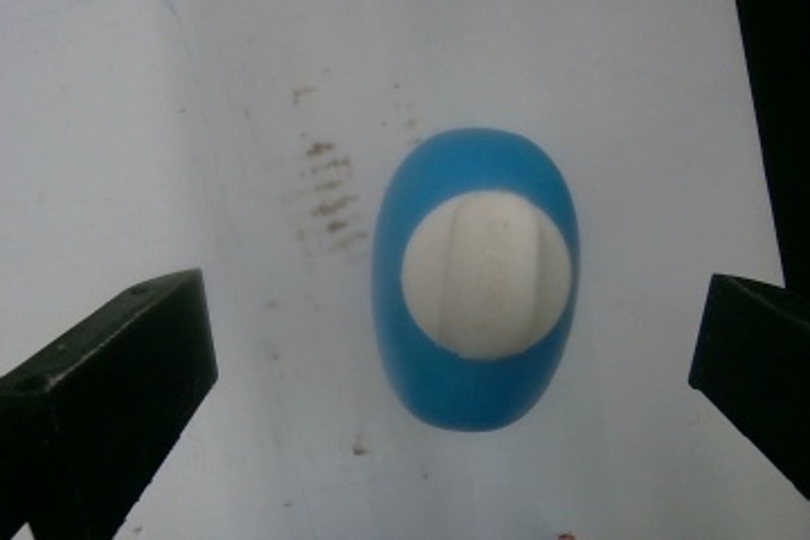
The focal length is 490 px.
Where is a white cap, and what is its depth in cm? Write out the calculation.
Position in the image: (487, 271)
Endpoints: (401, 274), (572, 274)
Apparent size = 572 - 401 = 171 px
Physical size ~ 3.3 cm
Distance from the camera = focal length * physical size / apparent size = 490 * 3.3 / 171 = 9.5 cm
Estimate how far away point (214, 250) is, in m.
0.292
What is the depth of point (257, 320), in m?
0.294
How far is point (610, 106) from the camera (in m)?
0.269
